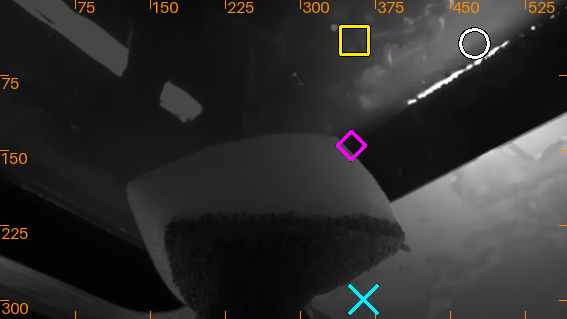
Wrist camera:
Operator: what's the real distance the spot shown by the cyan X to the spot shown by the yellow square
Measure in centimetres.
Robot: 20.5 cm.
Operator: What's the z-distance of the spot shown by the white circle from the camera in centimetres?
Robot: 17.8 cm.
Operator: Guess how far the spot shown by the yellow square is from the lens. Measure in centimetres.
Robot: 17.4 cm.
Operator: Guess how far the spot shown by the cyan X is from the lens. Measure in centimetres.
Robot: 31.7 cm.
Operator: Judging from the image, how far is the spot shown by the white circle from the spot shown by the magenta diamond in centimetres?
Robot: 6.6 cm.
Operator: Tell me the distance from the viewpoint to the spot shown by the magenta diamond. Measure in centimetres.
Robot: 21.0 cm.
